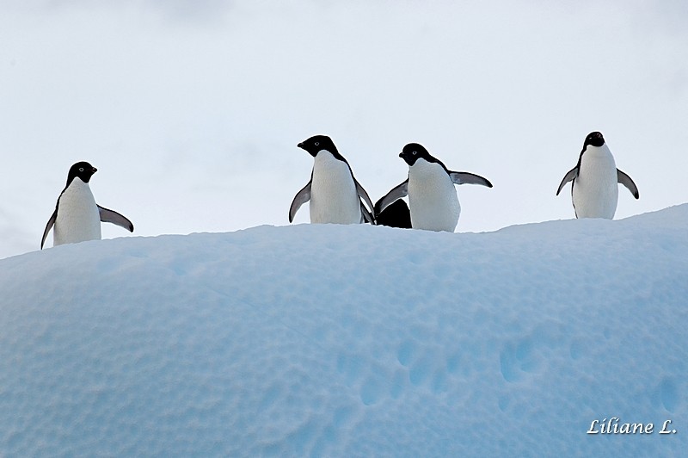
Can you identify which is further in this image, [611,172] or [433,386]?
[611,172]

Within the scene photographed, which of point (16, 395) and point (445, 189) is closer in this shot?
point (16, 395)

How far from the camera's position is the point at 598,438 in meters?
4.45

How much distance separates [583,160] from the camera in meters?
14.8

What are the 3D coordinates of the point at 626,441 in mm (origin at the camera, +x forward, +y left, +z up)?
(4508, -917, -688)

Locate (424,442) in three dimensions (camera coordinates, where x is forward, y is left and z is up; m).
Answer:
(4.11, -0.24, -0.63)

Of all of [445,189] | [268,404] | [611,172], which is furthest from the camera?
[611,172]

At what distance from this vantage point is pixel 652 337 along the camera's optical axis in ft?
16.7

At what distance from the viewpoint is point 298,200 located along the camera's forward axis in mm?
14273

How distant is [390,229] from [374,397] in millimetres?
1850

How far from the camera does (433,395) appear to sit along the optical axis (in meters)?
4.35

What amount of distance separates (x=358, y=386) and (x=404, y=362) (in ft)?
0.97

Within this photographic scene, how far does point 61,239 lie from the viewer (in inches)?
528

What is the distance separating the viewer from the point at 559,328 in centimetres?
495

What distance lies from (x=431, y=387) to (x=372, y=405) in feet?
0.90

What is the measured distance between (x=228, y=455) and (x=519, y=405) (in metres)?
1.01

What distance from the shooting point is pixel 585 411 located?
4539 mm

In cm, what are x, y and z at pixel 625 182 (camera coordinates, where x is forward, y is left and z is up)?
(1714, -348, 57)

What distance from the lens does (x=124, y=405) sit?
13.6ft

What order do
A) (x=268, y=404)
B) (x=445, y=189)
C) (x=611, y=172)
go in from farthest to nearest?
(x=611, y=172) → (x=445, y=189) → (x=268, y=404)

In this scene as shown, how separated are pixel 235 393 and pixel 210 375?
12cm

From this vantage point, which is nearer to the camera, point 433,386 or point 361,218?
point 433,386

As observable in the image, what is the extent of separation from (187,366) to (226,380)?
15 centimetres
